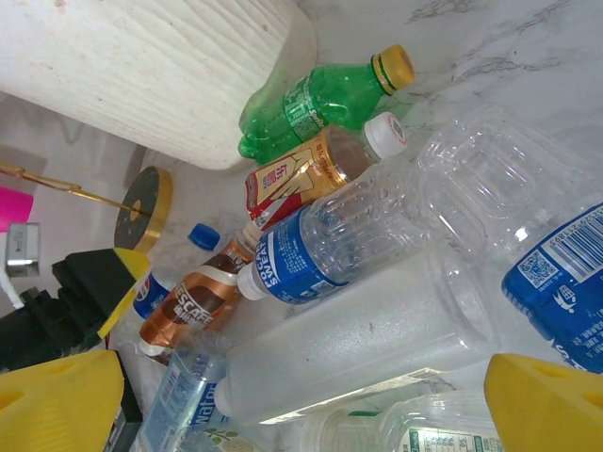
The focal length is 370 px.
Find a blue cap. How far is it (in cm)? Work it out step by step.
Location: (203, 235)
Edges: (192, 231), (216, 243)
Size in the image = √((216 − 192)² + (243 − 231)²) = 27 px
Actual size ≈ 2.8 cm
Distance from the camera = focal length × actual size ÷ size in the image = 370 × 2.8 ÷ 27 = 38.4 cm
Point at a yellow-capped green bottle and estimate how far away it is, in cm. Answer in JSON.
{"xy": [340, 94], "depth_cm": 27.9}
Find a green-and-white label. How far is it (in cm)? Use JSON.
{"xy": [302, 115], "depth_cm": 29.1}
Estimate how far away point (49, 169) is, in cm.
66.0
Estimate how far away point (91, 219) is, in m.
0.70
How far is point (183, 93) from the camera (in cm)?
32.4
